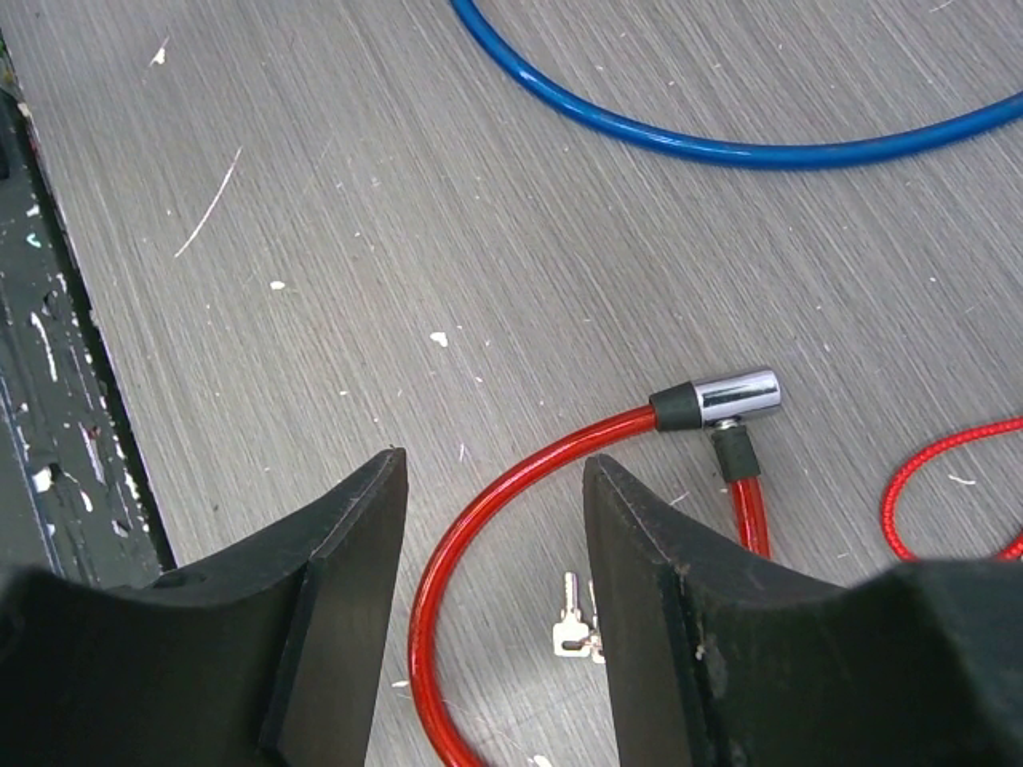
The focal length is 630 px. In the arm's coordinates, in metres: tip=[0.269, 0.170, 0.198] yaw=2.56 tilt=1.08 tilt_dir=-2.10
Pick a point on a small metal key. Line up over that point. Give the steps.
Small metal key: at (569, 630)
Going straight down, the gripper lands at: (538, 496)
Offset right in the picture ≈ 0.015 m
Offset up in the picture ≈ -0.067 m
Picture right, in the arm's axes = (cos(yaw), sin(yaw)) = (cos(2.56), sin(2.56)) = (-0.836, 0.549)
Picture up, in the arm's axes = (-sin(yaw), cos(yaw)) = (-0.549, -0.836)
Move = offset right × picture right + offset up × picture up = 0.015 × (-0.836, 0.549) + (-0.067) × (-0.549, -0.836) = (0.024, 0.064) m
New position = tip + move = (0.269, 0.170) + (0.024, 0.064) = (0.293, 0.234) m
Length of the move = √(0.024² + 0.064²) = 0.068 m
Already lined up (within 0.02 m)? 0.068 ≥ 0.02, so no
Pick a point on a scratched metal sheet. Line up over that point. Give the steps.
Scratched metal sheet: at (417, 200)
Going straight down, the gripper lands at: (538, 496)
Offset right in the picture ≈ -0.068 m
Offset up in the picture ≈ 0.172 m
Picture right, in the arm's axes = (cos(yaw), sin(yaw)) = (cos(2.56), sin(2.56)) = (-0.836, 0.549)
Picture up, in the arm's axes = (-sin(yaw), cos(yaw)) = (-0.549, -0.836)
Move = offset right × picture right + offset up × picture up = -0.068 × (-0.836, 0.549) + 0.172 × (-0.549, -0.836) = (-0.038, -0.181) m
New position = tip + move = (0.269, 0.170) + (-0.038, -0.181) = (0.231, -0.011) m
Length of the move = √((-0.038)² + (-0.181)²) = 0.185 m
Already lined up (within 0.02 m)? 0.185 ≥ 0.02, so no
